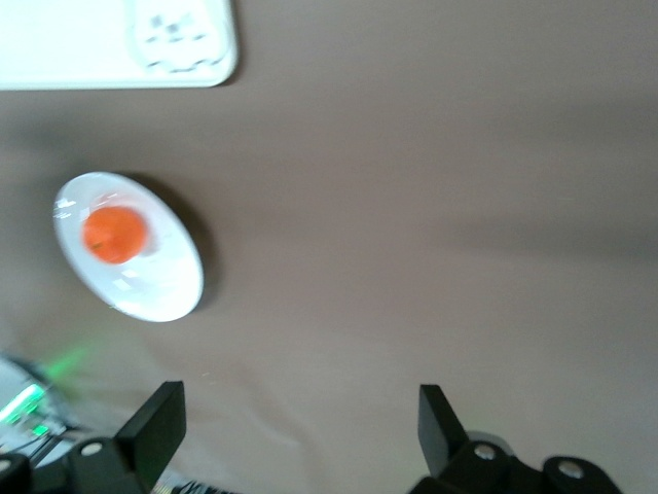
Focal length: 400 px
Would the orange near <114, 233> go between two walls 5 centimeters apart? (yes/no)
no
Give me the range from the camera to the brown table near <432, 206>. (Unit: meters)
about 0.399 meters
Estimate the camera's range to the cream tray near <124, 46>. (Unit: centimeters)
about 41.9 centimeters
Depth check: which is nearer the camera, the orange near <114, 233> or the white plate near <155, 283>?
the orange
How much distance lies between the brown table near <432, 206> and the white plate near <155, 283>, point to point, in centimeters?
about 40.8 centimeters
